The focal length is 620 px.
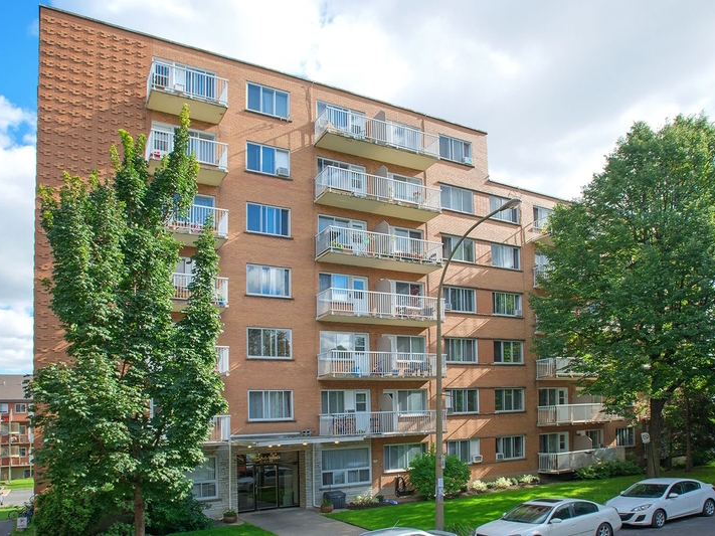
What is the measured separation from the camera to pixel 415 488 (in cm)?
2632

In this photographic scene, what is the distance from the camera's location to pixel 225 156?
24.3 meters

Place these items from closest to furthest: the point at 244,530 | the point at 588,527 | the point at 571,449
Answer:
the point at 588,527, the point at 244,530, the point at 571,449

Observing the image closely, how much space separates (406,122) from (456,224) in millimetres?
5843

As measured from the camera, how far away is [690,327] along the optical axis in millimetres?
23485

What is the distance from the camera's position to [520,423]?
32.6 meters

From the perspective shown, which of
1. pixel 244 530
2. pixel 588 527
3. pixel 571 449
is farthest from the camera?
pixel 571 449

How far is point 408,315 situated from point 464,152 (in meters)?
10.8

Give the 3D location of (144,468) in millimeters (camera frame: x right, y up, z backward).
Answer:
(-4285, -4022, -12393)

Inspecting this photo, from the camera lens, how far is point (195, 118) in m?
24.7

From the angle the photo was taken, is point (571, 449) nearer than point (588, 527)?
No

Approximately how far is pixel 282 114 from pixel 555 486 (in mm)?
21231

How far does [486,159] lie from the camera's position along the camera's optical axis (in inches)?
1350

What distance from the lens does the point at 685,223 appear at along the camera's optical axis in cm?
2433

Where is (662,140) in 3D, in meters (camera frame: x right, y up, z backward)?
(12.79, 5.36, -25.83)

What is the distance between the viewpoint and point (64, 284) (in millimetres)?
12506

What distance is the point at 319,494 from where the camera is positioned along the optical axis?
2496cm

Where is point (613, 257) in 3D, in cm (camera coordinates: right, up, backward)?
(1109, 43, -2663)

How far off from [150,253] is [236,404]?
11.7m

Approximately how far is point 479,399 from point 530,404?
3782 millimetres

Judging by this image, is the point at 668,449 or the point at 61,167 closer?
the point at 61,167

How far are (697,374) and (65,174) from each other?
2390 cm

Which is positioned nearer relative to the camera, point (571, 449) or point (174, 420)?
point (174, 420)
